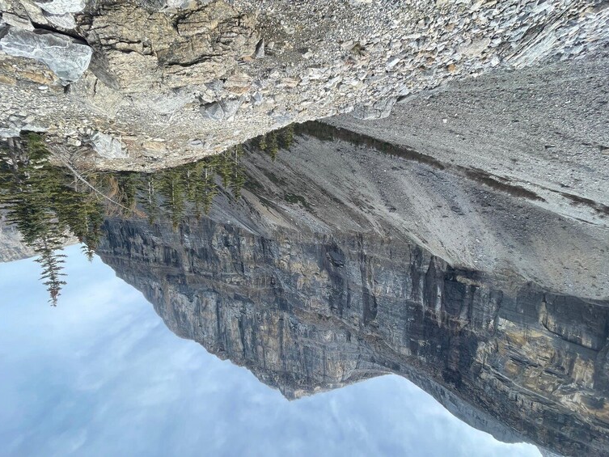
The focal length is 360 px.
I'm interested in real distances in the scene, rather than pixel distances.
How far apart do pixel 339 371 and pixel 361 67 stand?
105 feet

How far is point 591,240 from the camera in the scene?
17329 mm

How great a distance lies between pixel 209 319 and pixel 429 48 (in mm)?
35865

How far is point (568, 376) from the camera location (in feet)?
68.1

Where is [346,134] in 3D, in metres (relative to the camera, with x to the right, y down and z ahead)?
(2.09, -4.65, 18.04)

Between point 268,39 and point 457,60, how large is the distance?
4.90 meters

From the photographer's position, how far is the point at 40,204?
12980mm

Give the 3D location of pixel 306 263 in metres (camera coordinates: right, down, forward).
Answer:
(0.21, 2.99, 31.22)

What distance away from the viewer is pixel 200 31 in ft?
21.6

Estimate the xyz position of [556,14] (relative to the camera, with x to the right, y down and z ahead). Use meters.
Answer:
(5.47, -4.64, 7.89)

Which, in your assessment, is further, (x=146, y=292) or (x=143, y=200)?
(x=146, y=292)

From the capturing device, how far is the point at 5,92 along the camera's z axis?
7.27 m

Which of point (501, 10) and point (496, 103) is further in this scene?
point (496, 103)

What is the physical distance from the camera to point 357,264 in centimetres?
2793

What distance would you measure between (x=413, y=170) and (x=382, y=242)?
8471 mm

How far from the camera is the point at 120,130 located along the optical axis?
30.7 feet

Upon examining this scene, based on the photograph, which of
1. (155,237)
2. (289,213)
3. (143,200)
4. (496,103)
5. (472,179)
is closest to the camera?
(496,103)

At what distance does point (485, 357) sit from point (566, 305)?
19.9 ft

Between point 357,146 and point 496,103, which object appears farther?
point 357,146

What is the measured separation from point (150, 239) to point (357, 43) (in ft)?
112

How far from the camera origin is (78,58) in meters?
6.21

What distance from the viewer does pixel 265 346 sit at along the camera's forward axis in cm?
3723

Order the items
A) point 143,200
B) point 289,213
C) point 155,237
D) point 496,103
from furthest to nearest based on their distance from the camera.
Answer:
1. point 155,237
2. point 289,213
3. point 143,200
4. point 496,103
